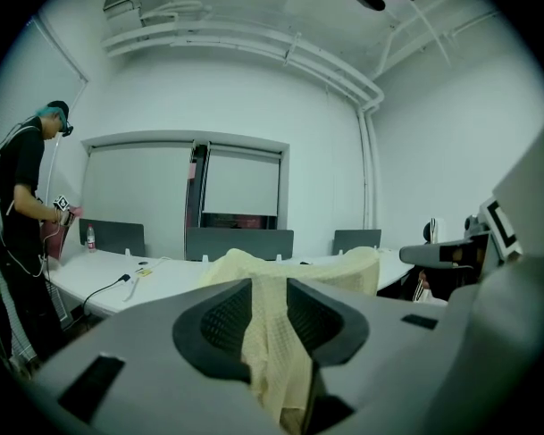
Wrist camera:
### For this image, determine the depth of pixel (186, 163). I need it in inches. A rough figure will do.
39 in

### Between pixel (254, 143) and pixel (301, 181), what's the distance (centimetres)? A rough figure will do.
55 cm

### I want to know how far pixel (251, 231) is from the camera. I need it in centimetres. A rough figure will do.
97 cm

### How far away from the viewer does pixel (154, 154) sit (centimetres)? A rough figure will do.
89 cm

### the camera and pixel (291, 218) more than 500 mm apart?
Yep

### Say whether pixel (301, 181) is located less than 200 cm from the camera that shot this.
Yep

